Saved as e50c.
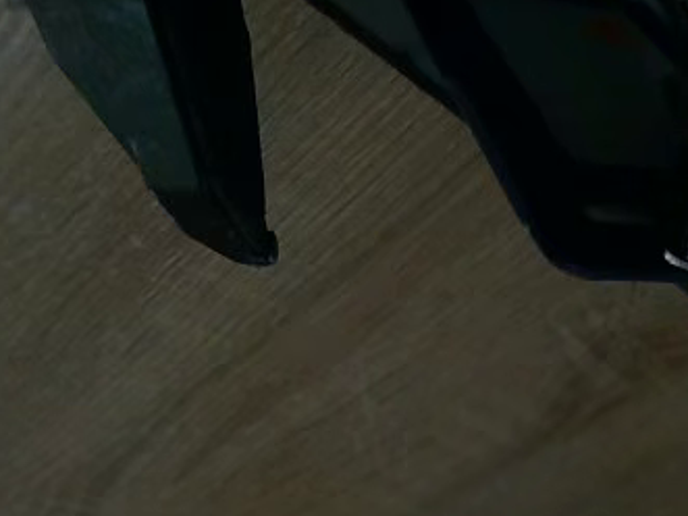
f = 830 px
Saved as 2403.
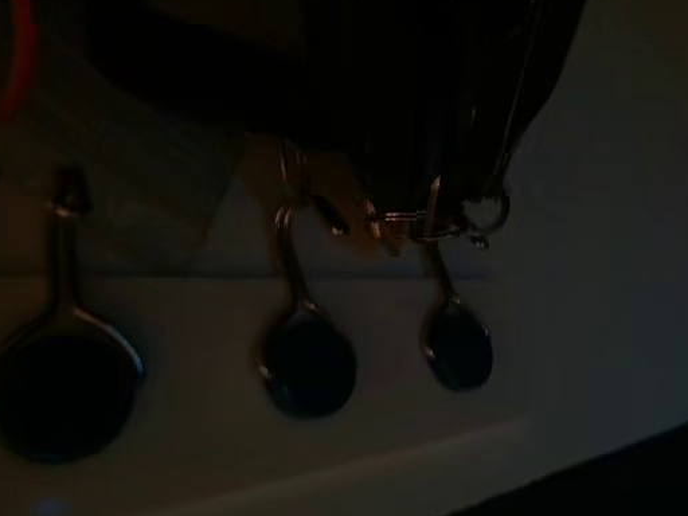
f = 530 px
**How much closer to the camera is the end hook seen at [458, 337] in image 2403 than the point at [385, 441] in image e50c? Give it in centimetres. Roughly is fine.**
13 centimetres

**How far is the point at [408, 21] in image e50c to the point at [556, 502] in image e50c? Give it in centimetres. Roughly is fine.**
24 centimetres

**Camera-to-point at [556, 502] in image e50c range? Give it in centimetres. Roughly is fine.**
33 centimetres

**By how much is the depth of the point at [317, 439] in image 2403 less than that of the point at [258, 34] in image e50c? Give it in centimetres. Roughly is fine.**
4 centimetres

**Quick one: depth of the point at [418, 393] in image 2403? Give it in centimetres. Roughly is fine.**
14 centimetres

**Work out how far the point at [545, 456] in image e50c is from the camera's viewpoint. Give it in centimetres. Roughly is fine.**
30 centimetres

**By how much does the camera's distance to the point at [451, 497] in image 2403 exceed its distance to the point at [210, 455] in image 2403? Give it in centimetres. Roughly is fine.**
3 centimetres

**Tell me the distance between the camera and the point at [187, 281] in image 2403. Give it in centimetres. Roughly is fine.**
11 centimetres

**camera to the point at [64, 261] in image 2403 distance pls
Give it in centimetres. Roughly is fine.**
10 centimetres

